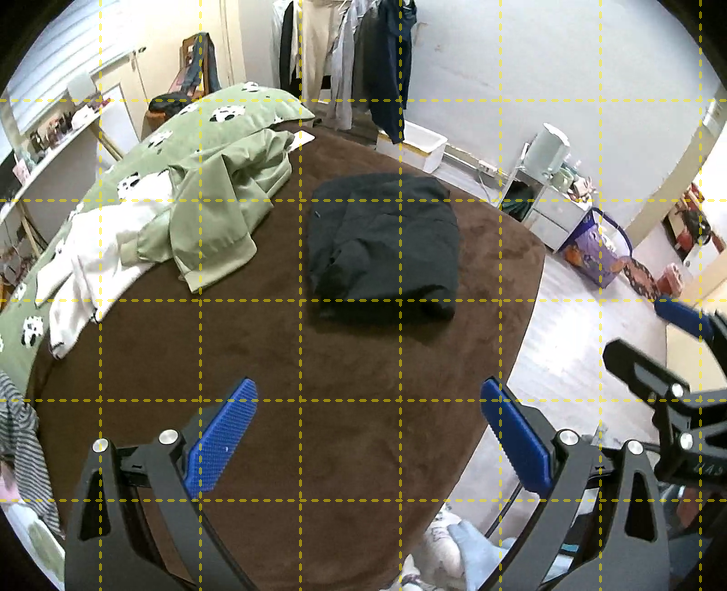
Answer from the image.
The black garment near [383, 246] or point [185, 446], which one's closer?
Point [185, 446] is closest.

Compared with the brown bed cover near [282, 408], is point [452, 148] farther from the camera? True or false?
true

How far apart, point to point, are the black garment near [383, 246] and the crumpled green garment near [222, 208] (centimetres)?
Roughly 34.7 centimetres.

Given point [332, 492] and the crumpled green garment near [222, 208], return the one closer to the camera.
Point [332, 492] is nearer the lens.

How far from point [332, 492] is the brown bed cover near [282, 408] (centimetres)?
Close to 17.3 centimetres.

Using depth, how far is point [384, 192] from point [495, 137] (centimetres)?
Estimated: 117.7 centimetres.

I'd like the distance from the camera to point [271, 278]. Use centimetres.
57.7 centimetres or so.

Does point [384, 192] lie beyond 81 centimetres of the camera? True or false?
false

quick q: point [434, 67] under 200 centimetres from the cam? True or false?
true

